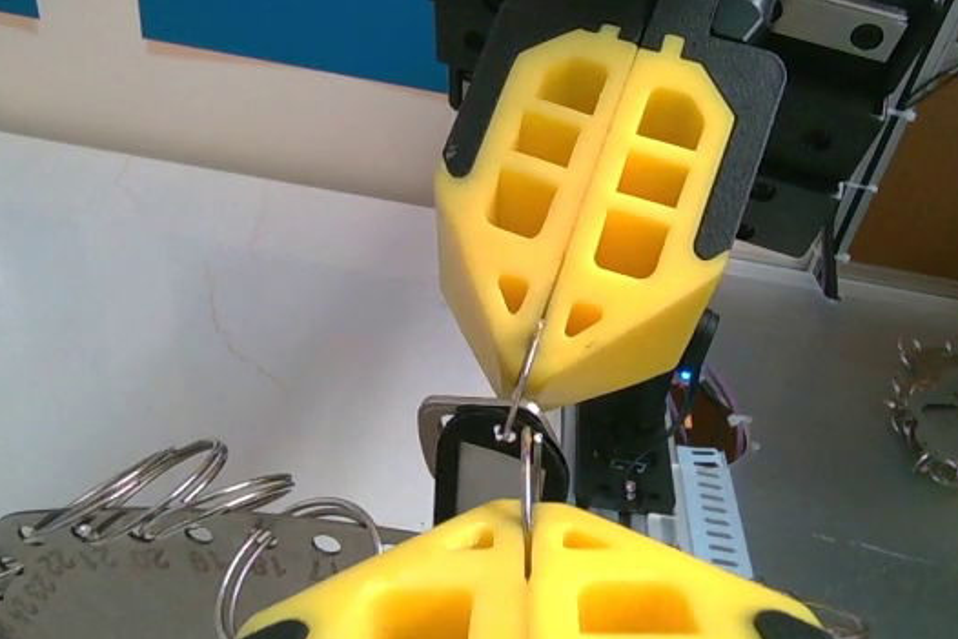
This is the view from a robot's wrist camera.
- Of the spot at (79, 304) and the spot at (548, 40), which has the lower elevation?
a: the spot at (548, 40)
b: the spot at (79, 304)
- b: the spot at (79, 304)
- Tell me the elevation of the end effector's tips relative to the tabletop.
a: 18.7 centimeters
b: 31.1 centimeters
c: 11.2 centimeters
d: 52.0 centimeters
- b: 31.1 centimeters
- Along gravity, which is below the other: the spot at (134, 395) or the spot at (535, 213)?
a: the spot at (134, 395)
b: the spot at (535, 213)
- a: the spot at (134, 395)
